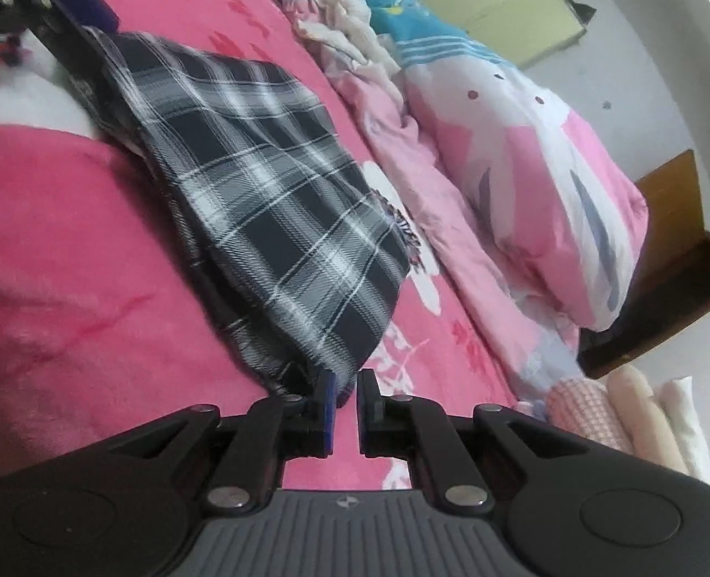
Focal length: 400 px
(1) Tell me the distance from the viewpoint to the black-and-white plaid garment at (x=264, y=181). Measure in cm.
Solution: Roughly 20.0 cm.
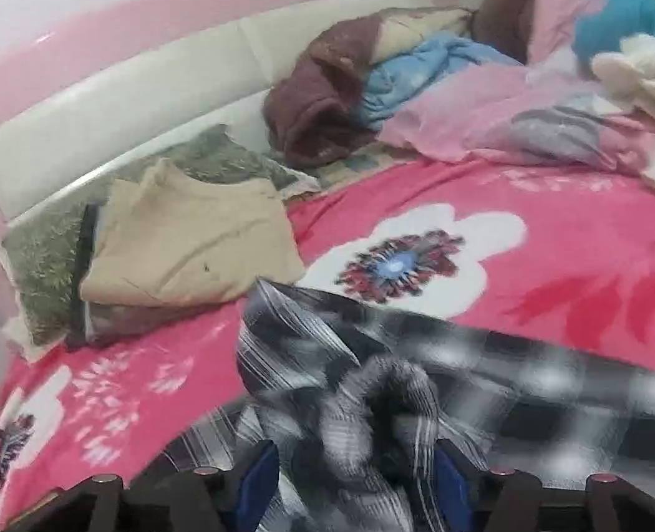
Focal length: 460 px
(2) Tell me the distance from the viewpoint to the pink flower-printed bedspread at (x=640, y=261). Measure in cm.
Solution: Roughly 29.7 cm.
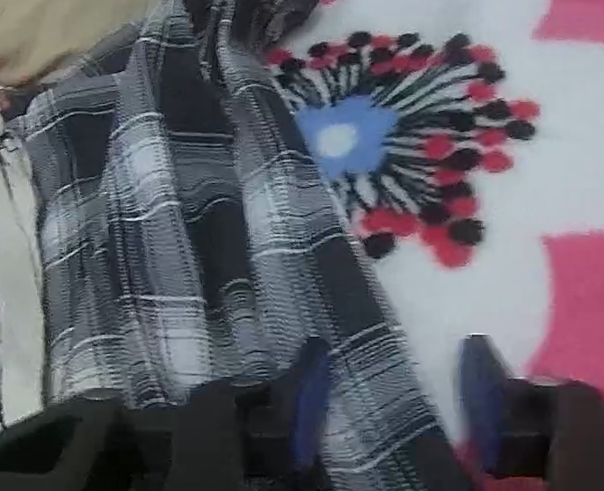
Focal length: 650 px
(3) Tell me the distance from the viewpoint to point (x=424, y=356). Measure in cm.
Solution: Roughly 17.0 cm.
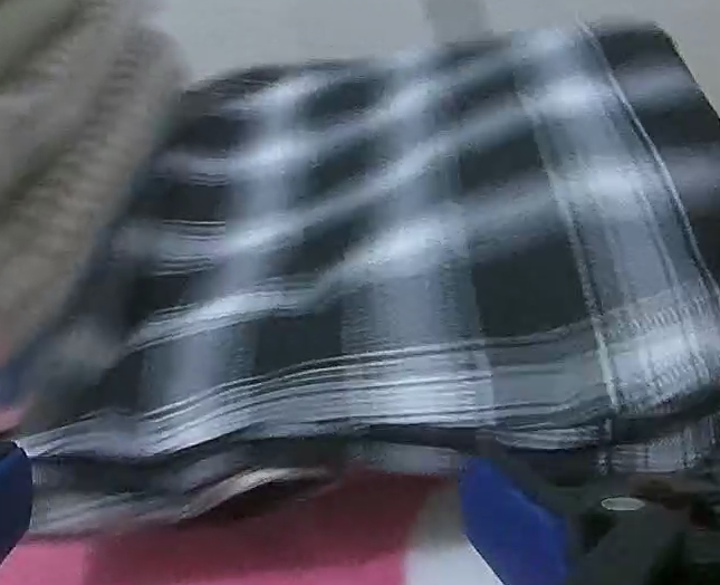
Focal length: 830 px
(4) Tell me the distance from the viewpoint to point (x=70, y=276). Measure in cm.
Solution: Roughly 24.1 cm.
